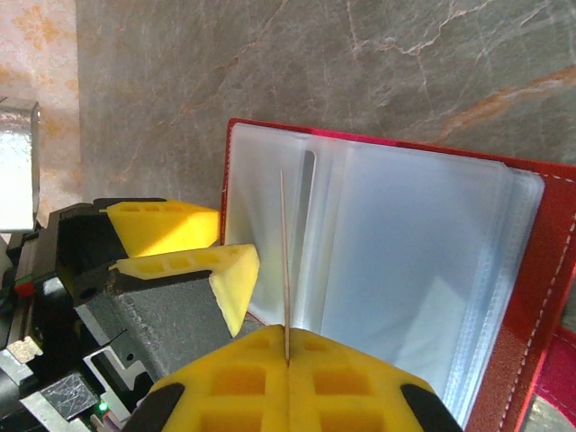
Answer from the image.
- proximity winner pixel <229, 206> vs pixel <140, 347>: Pixel <140, 347>
- nearer item, pixel <256, 367> vs pixel <403, 320>: Pixel <256, 367>
- pixel <463, 288> depth estimate: 10.3 cm
- pixel <26, 327> distance to camera: 11.9 cm
- pixel <382, 196> distance to camera: 12.0 cm
- pixel <256, 367>–pixel <403, 320> distance: 6.5 cm
